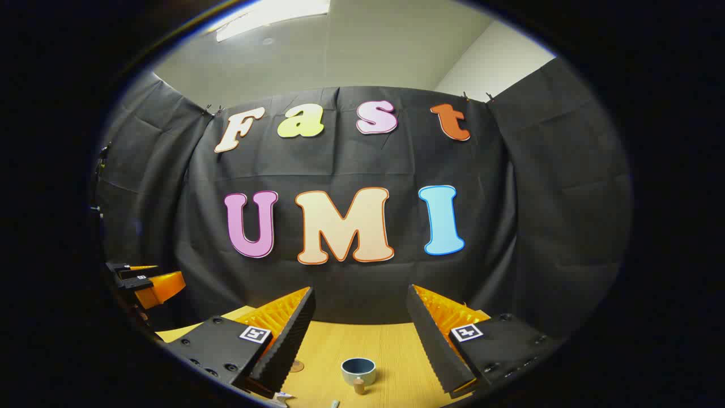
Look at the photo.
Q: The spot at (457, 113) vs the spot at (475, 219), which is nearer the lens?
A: The spot at (475, 219).
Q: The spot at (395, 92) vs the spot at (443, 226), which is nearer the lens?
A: The spot at (443, 226).
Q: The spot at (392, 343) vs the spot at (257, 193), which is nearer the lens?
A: The spot at (392, 343).
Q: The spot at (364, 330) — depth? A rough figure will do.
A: Roughly 0.57 m.
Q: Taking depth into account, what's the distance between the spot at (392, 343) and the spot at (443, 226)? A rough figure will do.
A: Roughly 0.54 m.
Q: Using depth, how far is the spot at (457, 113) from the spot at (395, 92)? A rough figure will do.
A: Roughly 0.39 m.
